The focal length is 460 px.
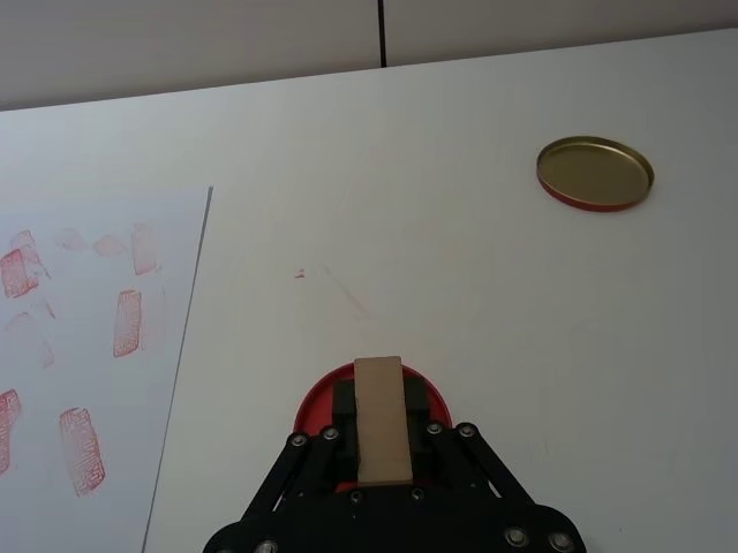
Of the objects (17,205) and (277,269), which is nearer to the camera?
(277,269)

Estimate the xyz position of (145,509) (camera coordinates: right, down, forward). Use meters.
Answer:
(-0.090, 0.095, 0.183)

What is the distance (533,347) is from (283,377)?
4.69 inches

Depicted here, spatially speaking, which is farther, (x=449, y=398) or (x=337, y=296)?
(x=337, y=296)

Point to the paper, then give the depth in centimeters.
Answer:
[103,379], 21.9 centimeters

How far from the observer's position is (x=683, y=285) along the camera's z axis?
0.750 ft

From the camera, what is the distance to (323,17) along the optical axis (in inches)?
13.41

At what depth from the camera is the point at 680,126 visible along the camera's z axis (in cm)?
30.2

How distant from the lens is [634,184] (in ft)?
0.878

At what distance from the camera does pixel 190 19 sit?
333 mm

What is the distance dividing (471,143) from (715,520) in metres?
0.234

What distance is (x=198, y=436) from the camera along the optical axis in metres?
0.201

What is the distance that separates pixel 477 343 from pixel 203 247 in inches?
6.46

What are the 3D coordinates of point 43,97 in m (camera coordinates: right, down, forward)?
(-0.265, -0.147, 0.367)

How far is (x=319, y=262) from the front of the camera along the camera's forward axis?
255mm

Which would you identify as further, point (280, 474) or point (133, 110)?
point (133, 110)

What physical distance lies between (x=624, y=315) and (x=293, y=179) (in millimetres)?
205

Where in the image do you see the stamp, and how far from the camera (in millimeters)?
[383,422], 154 millimeters

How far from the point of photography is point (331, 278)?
248 mm
